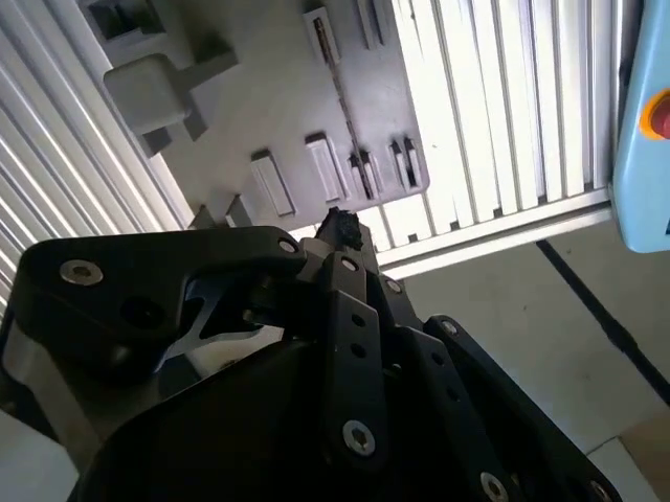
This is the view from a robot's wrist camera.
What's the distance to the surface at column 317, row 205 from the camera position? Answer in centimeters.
36.0 centimeters.
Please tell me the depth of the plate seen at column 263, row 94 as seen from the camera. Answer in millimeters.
314 millimeters.
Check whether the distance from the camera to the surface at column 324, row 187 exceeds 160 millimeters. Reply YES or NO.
YES.
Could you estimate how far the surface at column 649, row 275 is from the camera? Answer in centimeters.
128.5 centimeters.
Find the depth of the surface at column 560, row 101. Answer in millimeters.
326 millimeters.
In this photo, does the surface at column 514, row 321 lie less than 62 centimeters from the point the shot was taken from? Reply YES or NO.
NO.
